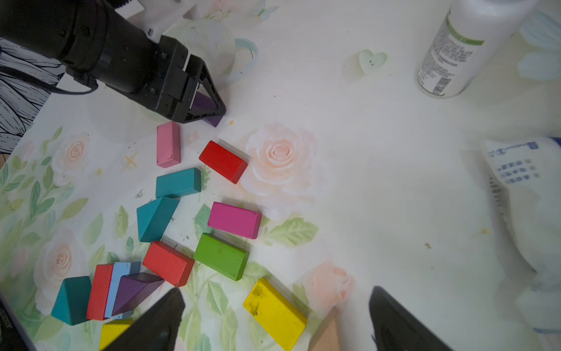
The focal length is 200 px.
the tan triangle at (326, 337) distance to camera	16.4 cm
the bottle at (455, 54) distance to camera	16.8 cm
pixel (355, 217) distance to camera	20.7 cm
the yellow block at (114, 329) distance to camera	23.4 cm
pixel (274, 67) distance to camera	28.0 cm
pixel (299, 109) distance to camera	25.4 cm
